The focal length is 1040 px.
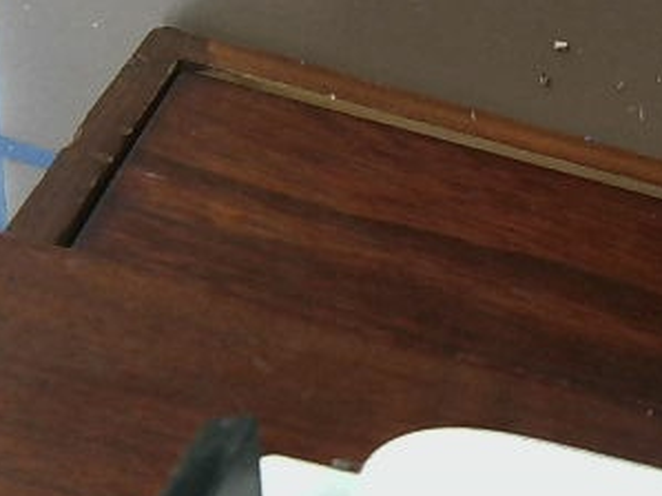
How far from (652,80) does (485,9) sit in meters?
0.050

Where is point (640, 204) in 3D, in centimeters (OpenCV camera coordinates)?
(8.5, -1.1, 27.6)

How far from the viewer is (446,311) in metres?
0.243

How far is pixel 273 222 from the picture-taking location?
0.838ft

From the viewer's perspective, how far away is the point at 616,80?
0.274 meters

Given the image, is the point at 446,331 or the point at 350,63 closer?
the point at 446,331

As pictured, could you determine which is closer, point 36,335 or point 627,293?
point 36,335

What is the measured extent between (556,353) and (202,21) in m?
0.139

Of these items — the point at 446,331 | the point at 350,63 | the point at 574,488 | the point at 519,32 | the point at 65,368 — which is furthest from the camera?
the point at 350,63

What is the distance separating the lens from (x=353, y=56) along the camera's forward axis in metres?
0.293

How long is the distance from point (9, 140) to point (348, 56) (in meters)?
0.127

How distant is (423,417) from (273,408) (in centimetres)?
3.1

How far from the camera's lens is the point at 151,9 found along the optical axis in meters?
0.300

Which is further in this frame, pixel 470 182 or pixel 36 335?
pixel 470 182

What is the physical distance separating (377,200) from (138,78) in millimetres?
73

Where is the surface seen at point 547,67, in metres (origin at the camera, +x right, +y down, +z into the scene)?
(0.059, -0.049, 0.277)

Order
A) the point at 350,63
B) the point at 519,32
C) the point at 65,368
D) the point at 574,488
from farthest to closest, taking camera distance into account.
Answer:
the point at 350,63 > the point at 519,32 > the point at 65,368 > the point at 574,488

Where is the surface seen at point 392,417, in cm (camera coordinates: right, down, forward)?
(1.3, 3.5, 21.8)

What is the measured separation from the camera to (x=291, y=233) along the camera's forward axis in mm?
254

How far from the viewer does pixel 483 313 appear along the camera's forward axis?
0.799 feet

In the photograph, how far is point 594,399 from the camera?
22.9 centimetres

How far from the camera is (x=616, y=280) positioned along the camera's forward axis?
25.6 centimetres

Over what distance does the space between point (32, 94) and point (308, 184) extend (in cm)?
11.7
